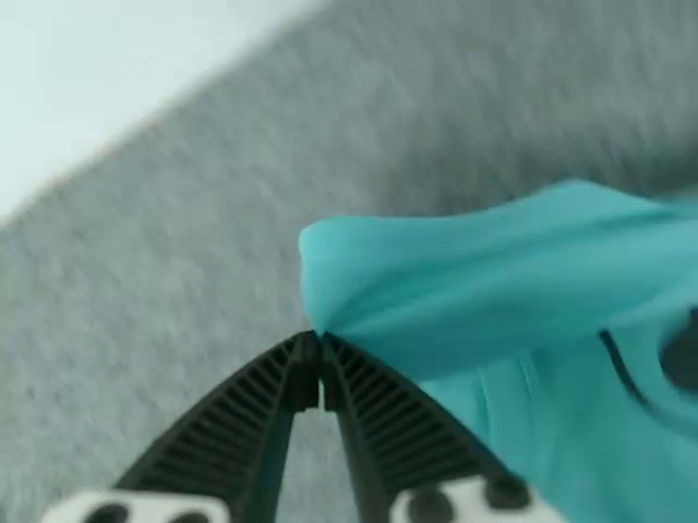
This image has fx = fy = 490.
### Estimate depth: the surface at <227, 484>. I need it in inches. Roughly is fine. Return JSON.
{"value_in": 3}

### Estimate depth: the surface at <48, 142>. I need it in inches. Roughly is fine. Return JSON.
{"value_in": 13}

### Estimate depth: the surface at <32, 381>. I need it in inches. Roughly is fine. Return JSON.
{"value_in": 12}

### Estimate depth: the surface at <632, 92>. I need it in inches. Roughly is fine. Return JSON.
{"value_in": 10}

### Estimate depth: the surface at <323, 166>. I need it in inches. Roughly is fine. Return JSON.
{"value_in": 11}

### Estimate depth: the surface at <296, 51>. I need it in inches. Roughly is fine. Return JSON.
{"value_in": 13}

